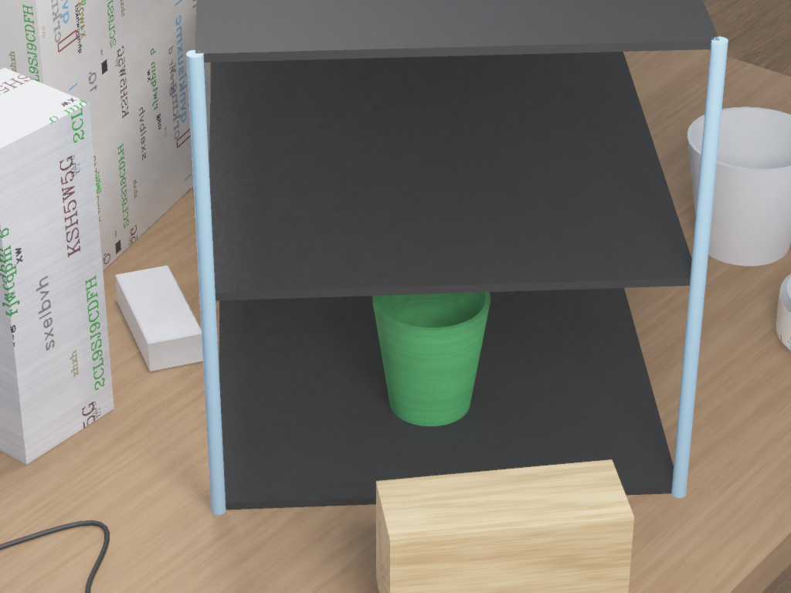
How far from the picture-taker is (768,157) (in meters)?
1.533

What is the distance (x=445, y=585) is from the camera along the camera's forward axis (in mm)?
1173

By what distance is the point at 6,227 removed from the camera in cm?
123.1

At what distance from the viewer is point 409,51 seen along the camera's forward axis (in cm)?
113.0

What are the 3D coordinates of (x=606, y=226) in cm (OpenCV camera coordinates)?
(12.0, -4.0, 126.1)

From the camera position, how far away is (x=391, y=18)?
1.158 m

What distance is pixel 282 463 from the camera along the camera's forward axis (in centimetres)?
131.1

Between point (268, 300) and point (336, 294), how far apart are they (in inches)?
10.18

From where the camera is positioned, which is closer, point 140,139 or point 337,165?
point 337,165

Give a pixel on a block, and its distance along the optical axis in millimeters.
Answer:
(159, 318), 1410 millimeters

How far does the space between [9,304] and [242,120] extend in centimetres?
20.2

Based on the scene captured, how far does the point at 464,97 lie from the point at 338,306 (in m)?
0.166

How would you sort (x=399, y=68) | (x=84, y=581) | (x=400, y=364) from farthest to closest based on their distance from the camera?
1. (x=399, y=68)
2. (x=400, y=364)
3. (x=84, y=581)

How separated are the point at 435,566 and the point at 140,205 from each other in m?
0.460

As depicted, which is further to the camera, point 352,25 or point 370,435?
point 370,435

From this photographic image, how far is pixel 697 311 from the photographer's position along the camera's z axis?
1.223 meters

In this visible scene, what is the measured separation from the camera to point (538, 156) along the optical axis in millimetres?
1330

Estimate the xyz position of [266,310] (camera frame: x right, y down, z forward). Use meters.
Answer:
(-0.084, 0.009, 1.450)
